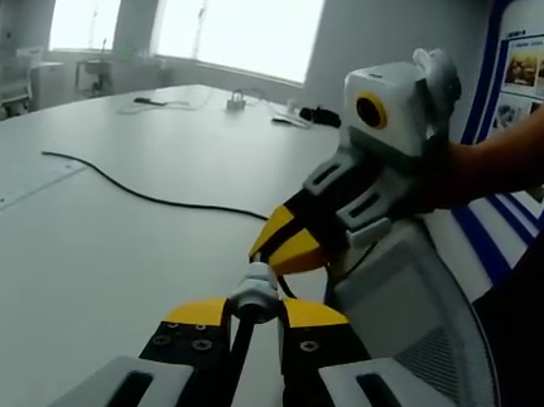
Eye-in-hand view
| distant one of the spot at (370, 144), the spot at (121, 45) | the spot at (121, 45) |
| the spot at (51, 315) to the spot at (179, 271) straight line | 0.200 metres |
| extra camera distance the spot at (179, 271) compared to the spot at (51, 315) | 0.145 metres |
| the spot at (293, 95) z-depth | 2.298 metres |
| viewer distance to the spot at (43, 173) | 0.446 metres |
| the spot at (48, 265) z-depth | 0.278 metres |
